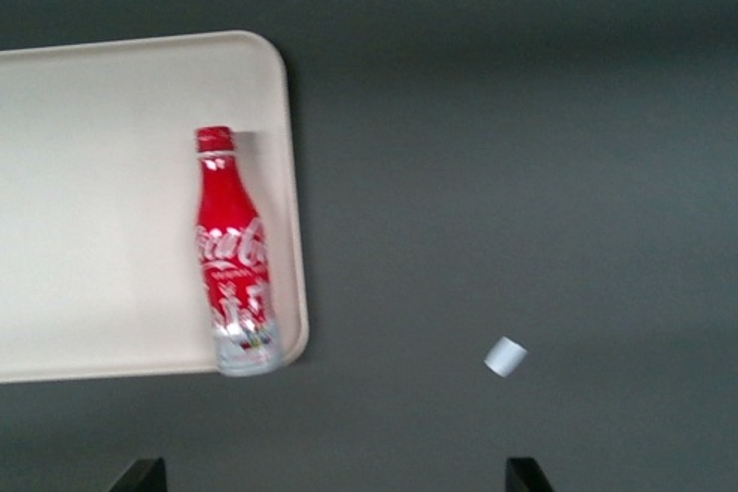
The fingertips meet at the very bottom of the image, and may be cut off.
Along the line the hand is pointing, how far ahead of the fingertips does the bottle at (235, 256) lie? About 28.2 cm.
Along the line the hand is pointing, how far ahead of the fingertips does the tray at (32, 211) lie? About 32.4 cm.
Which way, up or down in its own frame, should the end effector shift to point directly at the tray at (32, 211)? Move up.
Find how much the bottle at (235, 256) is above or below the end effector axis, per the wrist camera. 2.9 cm up.
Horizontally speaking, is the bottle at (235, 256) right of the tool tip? no
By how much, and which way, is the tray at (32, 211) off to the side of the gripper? I'd say 26.6 cm left.
